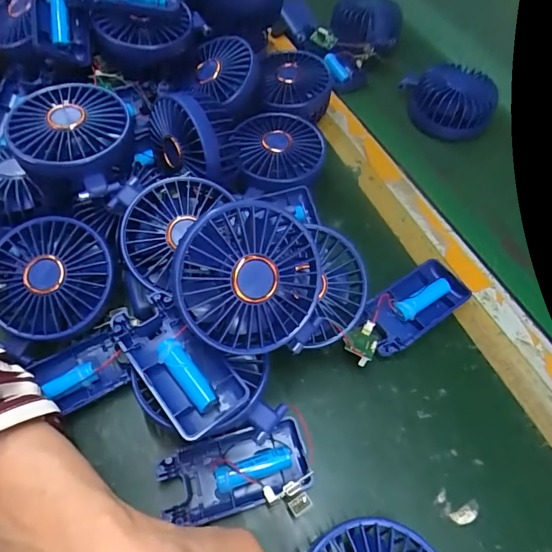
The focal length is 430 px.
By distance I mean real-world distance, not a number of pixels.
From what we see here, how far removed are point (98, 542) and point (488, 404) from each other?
0.866 ft

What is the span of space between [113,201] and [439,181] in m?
0.350

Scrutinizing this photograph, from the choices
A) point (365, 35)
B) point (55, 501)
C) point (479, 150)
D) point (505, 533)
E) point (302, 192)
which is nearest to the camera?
point (55, 501)

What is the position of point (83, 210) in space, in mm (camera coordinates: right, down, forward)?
(-147, -50, 326)

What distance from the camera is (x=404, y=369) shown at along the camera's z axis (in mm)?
321

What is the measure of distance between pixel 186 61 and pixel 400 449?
38.1 centimetres

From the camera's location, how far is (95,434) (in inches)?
11.42

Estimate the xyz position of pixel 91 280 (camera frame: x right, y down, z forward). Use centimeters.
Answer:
(-12.9, 0.3, 29.9)

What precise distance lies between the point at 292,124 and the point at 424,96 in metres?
0.167

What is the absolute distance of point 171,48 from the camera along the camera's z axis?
380 mm

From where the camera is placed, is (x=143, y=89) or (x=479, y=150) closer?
(x=143, y=89)

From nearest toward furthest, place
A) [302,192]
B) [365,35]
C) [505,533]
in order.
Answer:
1. [505,533]
2. [302,192]
3. [365,35]

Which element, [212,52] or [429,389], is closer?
[429,389]

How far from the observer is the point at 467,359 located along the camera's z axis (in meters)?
0.327

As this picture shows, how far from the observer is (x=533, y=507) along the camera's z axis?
278 millimetres

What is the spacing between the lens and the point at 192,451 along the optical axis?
27.5cm

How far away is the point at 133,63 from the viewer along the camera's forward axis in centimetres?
39.6

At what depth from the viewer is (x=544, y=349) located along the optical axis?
334mm

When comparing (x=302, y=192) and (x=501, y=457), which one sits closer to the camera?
(x=501, y=457)

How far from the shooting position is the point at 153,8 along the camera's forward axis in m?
0.366

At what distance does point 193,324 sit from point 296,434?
4.30 inches

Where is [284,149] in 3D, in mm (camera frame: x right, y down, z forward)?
(7, -113, 382)

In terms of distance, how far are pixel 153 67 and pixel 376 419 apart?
363 millimetres
